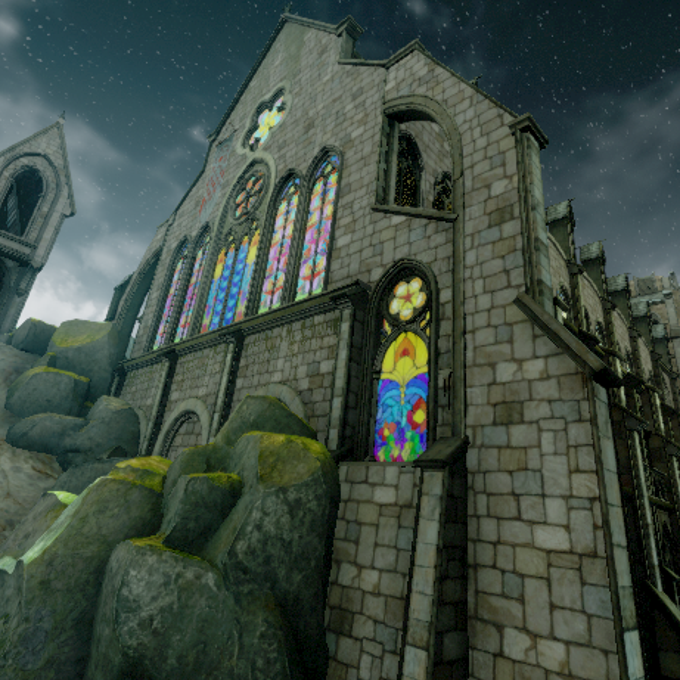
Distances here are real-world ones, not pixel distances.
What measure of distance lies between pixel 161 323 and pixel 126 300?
5671 millimetres

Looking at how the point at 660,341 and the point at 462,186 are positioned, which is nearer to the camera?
the point at 462,186

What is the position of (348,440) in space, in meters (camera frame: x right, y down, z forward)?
(0.23, 2.44, 11.97)

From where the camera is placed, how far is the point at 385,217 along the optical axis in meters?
14.1

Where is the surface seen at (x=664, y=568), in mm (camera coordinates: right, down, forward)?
(12630, 8786, 18996)

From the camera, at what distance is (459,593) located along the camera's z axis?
879 cm

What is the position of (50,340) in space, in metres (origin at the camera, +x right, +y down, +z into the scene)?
(-14.10, -0.10, 23.29)

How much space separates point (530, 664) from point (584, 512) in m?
2.53

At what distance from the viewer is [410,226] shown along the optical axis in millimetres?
13226

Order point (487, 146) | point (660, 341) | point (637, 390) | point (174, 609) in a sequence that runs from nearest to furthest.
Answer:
1. point (174, 609)
2. point (487, 146)
3. point (637, 390)
4. point (660, 341)

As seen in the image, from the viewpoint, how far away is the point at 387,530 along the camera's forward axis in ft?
32.6

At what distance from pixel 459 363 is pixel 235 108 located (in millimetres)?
23590

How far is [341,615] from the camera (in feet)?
32.5

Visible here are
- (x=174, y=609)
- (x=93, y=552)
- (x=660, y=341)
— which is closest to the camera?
(x=174, y=609)

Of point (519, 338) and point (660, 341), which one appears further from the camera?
point (660, 341)

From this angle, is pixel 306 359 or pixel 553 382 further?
pixel 306 359

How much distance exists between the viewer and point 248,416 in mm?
12348

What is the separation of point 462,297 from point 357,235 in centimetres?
509

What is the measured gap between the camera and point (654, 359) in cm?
3986

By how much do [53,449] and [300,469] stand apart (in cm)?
1319

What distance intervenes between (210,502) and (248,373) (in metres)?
6.93

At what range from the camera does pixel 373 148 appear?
1575 cm

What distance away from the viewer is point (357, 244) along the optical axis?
48.2 ft
